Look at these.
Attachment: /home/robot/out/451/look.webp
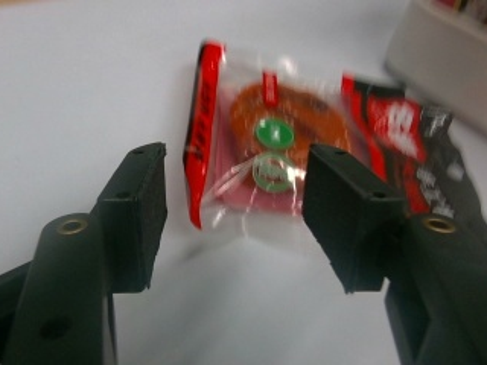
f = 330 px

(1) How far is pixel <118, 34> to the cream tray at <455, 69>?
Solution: 8.3 inches
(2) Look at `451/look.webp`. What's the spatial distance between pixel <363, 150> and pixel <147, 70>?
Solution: 5.0 inches
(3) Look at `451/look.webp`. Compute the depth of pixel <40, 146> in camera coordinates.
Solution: 5.5 inches
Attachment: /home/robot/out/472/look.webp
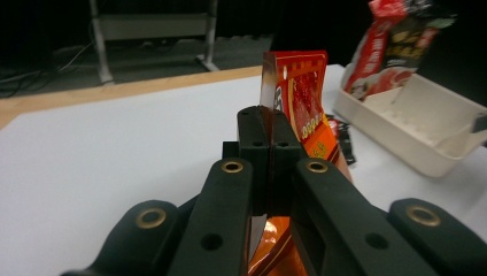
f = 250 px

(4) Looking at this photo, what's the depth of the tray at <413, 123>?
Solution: 19.4 inches
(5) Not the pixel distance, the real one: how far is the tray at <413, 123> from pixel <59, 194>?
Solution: 23.2 inches
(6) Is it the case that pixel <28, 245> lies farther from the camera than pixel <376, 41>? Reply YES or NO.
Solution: NO
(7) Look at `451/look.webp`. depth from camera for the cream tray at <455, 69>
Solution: 8.3 inches
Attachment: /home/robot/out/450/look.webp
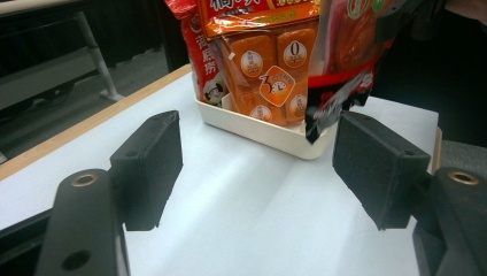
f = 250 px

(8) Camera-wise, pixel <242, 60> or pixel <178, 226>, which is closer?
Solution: Pixel <178, 226>
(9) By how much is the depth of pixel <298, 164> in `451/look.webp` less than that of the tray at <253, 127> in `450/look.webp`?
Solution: 8.7 inches
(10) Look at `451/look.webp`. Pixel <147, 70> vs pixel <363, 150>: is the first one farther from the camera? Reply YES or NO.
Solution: YES
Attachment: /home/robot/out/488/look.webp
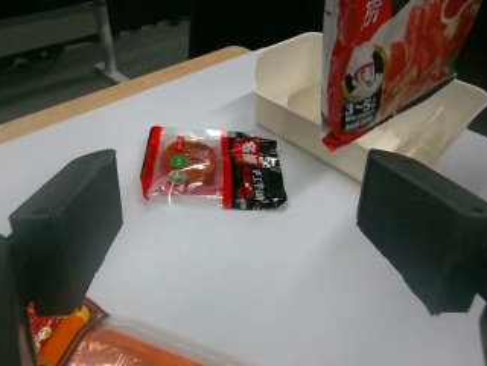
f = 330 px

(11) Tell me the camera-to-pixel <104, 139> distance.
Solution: 15.7 inches
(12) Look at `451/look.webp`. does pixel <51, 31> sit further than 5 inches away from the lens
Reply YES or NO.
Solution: YES
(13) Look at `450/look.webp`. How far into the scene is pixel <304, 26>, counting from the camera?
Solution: 13.9 inches
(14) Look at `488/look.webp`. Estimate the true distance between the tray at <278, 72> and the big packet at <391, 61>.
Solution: 8.7 inches
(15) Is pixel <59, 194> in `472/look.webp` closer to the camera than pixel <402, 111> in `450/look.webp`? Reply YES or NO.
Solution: YES
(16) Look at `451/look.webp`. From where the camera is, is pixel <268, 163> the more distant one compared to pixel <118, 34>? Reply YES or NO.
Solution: NO
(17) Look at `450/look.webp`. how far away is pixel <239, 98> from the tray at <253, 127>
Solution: 1.9 inches
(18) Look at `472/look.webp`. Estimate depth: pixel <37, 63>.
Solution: 56.0 inches
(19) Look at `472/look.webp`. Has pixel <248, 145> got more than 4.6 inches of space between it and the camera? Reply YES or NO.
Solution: NO
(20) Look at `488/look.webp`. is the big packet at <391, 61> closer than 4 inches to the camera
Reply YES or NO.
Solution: NO
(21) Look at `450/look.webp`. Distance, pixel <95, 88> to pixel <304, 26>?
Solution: 81.6 inches
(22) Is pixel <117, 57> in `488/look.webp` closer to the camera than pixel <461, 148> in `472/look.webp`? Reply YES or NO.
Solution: NO
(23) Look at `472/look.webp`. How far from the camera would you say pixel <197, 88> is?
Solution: 18.6 inches
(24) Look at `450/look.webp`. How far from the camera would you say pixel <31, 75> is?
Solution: 55.9 inches
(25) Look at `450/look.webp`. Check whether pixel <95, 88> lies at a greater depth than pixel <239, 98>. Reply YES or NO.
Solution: YES
